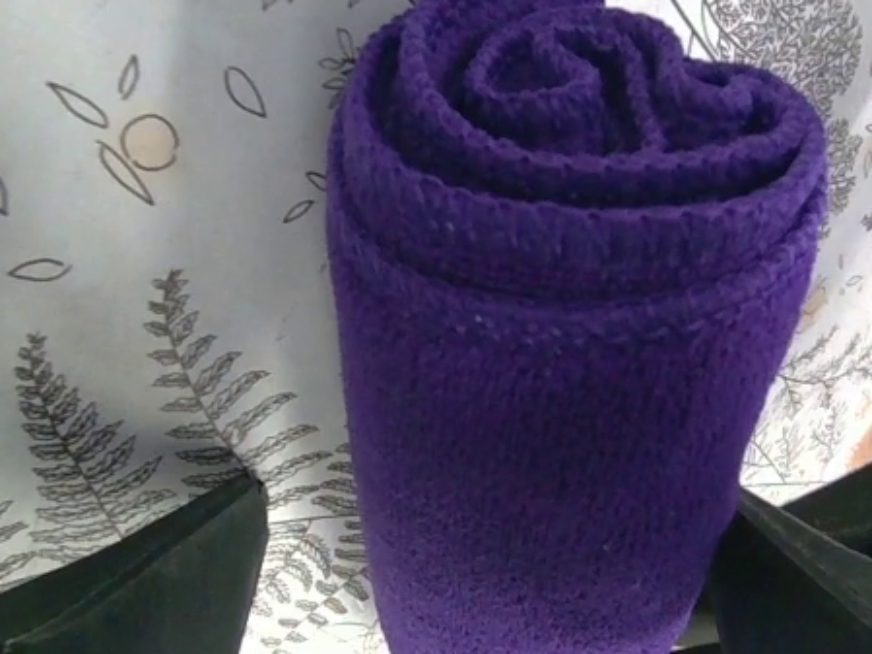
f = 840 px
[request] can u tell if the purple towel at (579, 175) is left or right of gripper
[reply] right
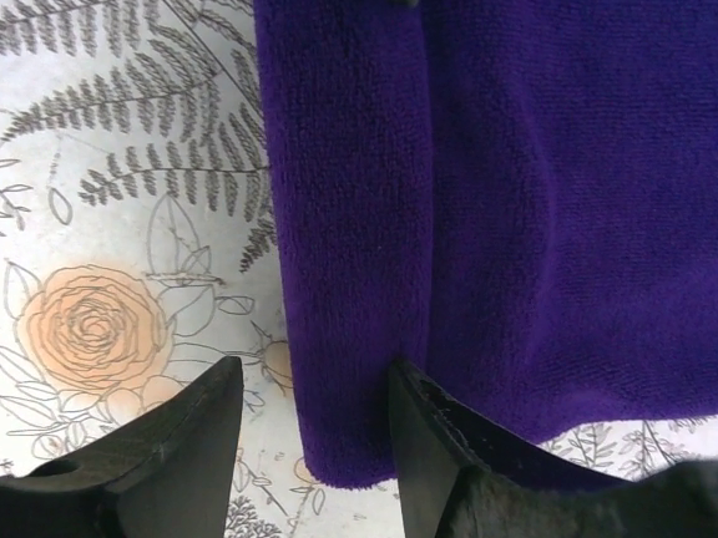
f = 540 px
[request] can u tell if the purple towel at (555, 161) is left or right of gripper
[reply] right
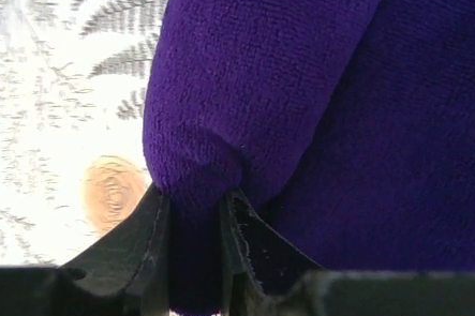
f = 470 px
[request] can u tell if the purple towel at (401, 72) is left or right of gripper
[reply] right
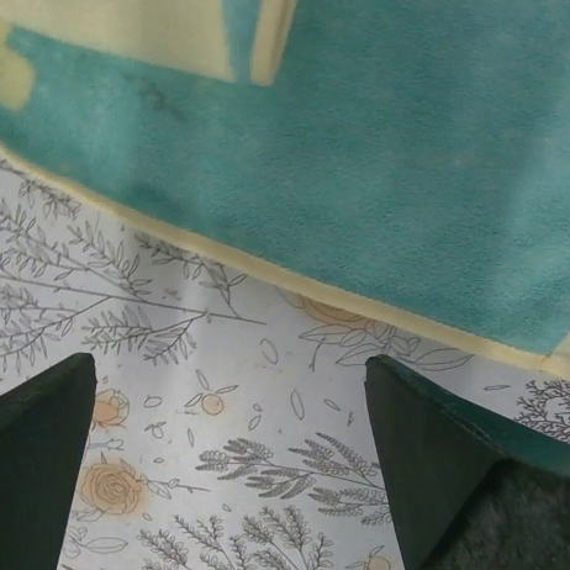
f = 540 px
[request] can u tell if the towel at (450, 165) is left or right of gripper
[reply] right
